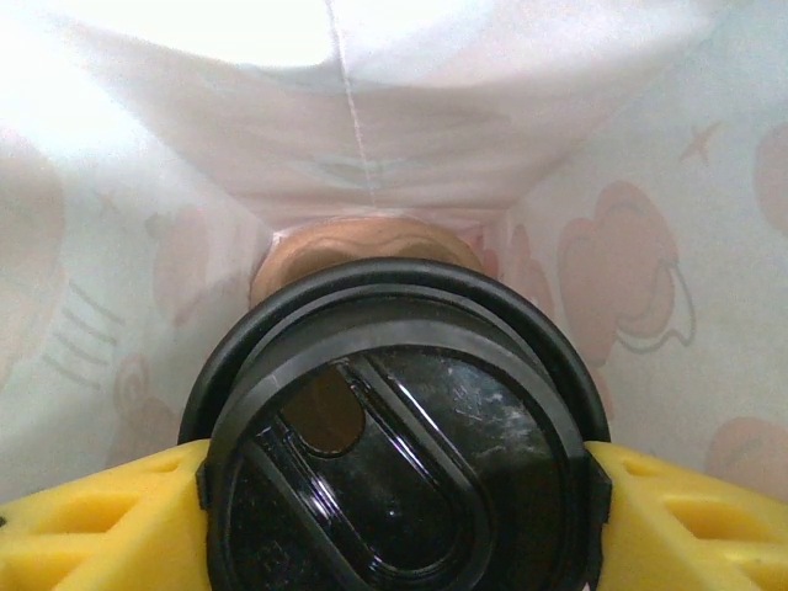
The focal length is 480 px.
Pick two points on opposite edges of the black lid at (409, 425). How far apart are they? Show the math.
Physical size ≈ 8.5 cm
Edge pixels: (182, 425), (606, 425)
Size in pixels = 606 - 182 = 424 px
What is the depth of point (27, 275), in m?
0.11
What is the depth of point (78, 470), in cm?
12.7
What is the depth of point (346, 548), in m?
0.08
